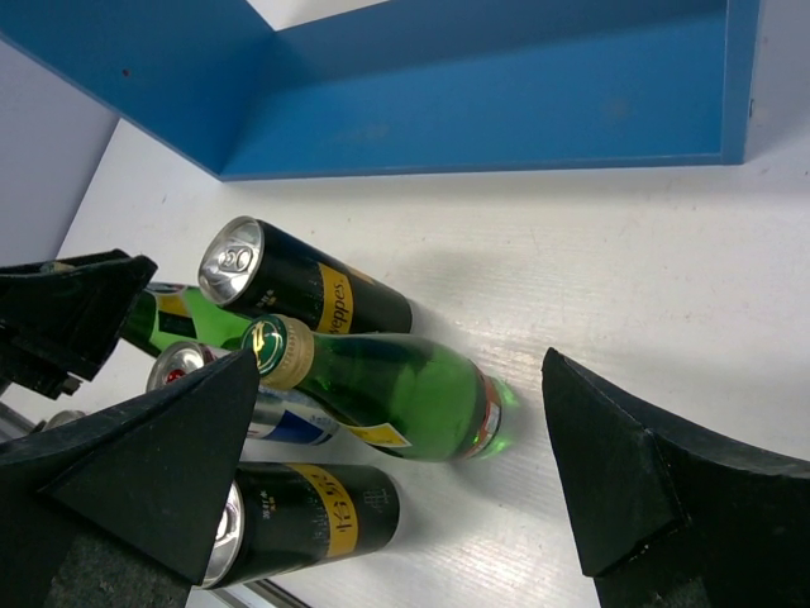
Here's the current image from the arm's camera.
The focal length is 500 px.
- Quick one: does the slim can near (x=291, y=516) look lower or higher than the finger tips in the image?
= lower
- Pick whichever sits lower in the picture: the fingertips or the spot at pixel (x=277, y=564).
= the spot at pixel (x=277, y=564)
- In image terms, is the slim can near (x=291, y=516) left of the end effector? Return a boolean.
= true
